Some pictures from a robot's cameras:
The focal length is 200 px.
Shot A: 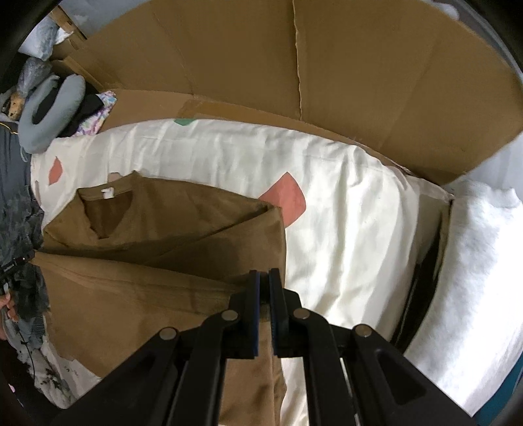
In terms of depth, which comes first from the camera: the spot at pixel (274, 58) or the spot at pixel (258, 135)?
spot at pixel (274, 58)
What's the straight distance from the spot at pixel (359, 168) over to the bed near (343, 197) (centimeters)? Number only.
4.3
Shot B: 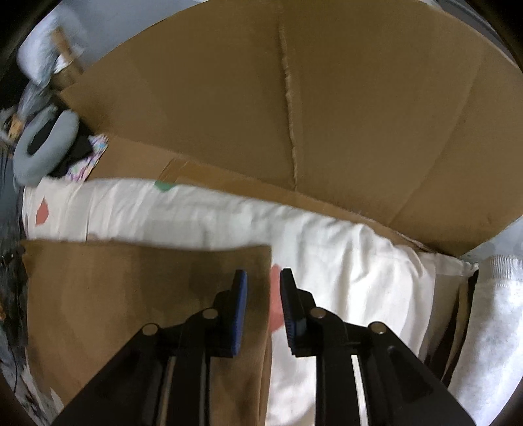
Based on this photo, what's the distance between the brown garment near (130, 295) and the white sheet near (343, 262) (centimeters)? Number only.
23.1
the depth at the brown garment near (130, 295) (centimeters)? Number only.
18.3
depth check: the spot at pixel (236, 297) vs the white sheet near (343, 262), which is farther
white sheet near (343, 262)
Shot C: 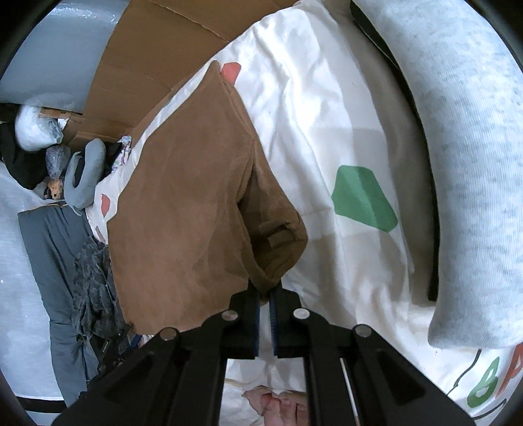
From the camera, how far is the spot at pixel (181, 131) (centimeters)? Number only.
22.7
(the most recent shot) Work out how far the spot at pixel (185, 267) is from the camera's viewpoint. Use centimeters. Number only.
21.2
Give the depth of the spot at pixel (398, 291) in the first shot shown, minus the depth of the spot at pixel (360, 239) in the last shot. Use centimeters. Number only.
6.8
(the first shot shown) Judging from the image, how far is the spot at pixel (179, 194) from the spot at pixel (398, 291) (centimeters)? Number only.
29.1
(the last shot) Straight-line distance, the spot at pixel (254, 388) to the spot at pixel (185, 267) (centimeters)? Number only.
15.7
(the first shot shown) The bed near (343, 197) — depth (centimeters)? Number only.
21.3
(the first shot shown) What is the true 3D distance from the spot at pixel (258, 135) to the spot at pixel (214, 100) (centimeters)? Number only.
12.9
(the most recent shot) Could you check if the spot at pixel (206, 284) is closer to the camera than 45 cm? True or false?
True.
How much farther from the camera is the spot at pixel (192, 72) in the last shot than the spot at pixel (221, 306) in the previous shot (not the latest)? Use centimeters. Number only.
23.5
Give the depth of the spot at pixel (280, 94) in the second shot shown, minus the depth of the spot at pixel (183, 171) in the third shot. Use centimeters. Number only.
-7.9
